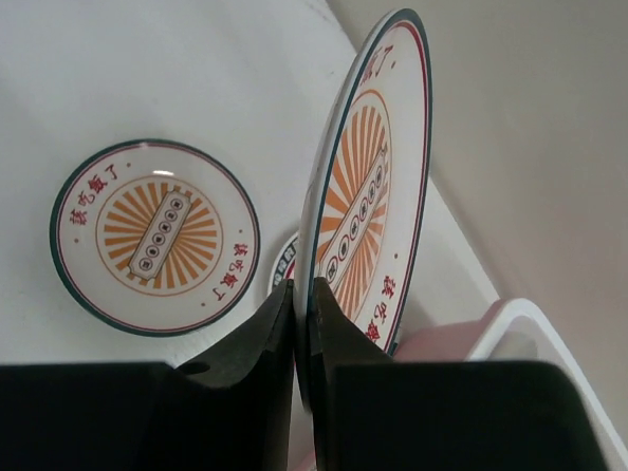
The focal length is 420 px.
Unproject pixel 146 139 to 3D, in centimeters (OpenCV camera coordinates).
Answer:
(-15.5, -8.8, 38.5)

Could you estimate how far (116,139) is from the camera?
37.8 centimetres

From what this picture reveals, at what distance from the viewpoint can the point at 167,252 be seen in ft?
1.24

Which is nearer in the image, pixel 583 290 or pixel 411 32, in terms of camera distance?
pixel 411 32

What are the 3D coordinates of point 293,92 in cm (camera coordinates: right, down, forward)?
(-2.5, -17.2, 50.1)

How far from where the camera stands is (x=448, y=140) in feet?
1.85

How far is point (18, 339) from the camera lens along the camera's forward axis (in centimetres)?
31.1

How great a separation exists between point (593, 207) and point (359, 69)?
1.536 ft

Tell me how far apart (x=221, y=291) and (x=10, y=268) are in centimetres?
16.6

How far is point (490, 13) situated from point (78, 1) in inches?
16.35

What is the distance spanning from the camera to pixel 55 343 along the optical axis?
1.058 ft

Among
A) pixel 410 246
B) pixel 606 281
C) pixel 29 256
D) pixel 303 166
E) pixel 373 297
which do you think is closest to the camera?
pixel 373 297

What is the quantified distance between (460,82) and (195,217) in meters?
0.36

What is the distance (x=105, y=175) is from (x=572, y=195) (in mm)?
506

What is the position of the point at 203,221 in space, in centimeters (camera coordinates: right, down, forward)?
(-10.6, -1.4, 40.3)

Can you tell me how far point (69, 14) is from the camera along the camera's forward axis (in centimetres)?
37.8

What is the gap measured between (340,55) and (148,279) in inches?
15.24

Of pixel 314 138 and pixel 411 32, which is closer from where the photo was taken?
pixel 411 32

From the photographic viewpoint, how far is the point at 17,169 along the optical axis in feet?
1.09

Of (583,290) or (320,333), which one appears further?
(583,290)

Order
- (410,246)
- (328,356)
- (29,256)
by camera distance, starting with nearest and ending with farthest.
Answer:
(328,356) < (410,246) < (29,256)

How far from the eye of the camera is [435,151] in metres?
0.58

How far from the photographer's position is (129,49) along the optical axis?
0.40 meters
